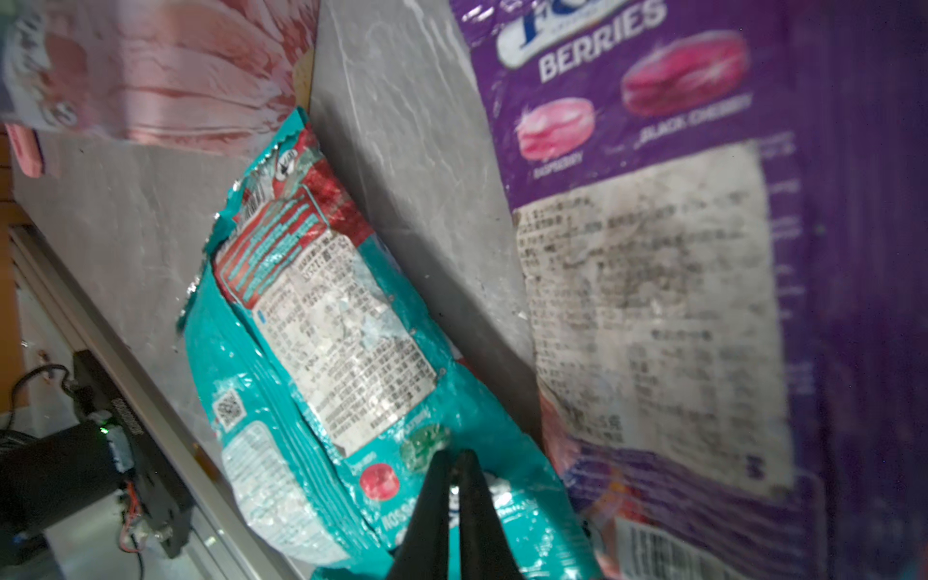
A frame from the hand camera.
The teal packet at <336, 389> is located 0.041 m from the end effector's fingertips.
